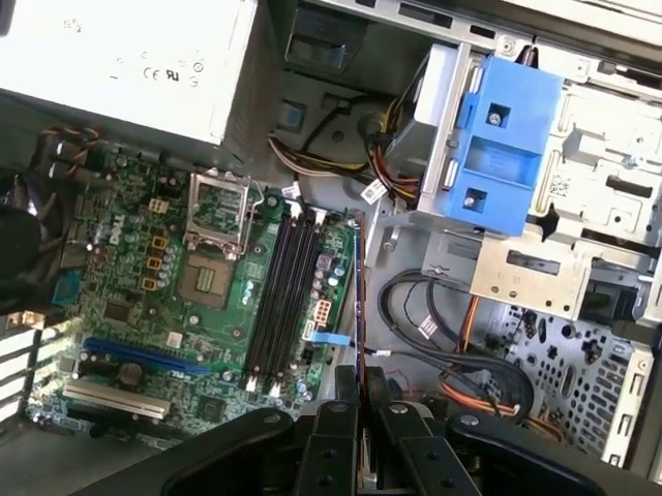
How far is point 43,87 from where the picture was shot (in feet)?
0.67

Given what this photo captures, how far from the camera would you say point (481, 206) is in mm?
205

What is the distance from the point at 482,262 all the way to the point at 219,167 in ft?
0.68

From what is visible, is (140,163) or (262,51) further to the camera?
(140,163)

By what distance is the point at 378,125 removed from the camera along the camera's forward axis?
36.2 cm

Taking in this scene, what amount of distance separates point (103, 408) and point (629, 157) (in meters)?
0.43

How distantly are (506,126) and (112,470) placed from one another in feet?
1.24

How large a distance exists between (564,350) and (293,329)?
20.7 centimetres

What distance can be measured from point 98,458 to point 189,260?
179 millimetres

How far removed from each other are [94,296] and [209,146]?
0.697ft

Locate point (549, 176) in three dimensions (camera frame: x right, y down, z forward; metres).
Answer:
(0.113, -0.040, 0.211)

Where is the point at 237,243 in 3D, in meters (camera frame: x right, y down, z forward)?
(-0.080, -0.008, 0.347)

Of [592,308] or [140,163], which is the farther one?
[140,163]

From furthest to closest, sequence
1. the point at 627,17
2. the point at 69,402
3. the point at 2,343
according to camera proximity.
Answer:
1. the point at 69,402
2. the point at 2,343
3. the point at 627,17

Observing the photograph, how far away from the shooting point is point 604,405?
0.23m

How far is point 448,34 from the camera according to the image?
0.20 meters

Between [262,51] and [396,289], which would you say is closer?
[262,51]

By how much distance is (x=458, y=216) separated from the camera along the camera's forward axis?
20.2cm

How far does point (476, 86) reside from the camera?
203mm

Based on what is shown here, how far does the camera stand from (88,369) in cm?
34.8

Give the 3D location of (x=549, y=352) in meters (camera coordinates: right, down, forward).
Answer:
(0.159, 0.073, 0.296)

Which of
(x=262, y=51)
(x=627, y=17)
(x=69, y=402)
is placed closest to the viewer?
(x=627, y=17)

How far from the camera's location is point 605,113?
211mm
